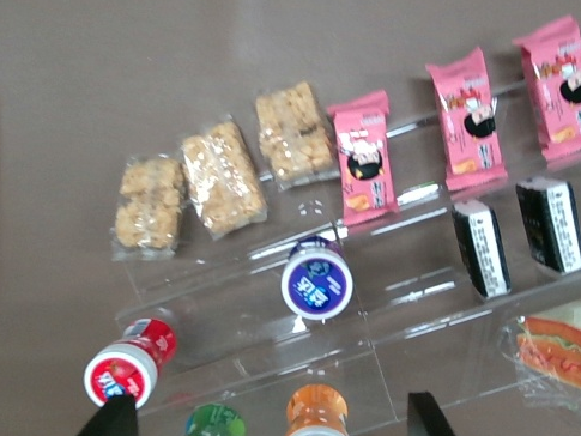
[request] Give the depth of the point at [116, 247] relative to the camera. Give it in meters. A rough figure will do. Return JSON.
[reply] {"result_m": 0.48}
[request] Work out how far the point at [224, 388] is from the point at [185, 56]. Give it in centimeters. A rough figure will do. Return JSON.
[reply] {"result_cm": 38}
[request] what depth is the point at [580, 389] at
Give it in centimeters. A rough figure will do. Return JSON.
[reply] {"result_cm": 32}
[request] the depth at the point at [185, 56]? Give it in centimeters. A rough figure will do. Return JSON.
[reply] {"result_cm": 50}
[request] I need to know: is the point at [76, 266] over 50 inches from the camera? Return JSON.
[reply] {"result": false}
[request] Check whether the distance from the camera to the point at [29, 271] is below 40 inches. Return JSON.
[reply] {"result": true}
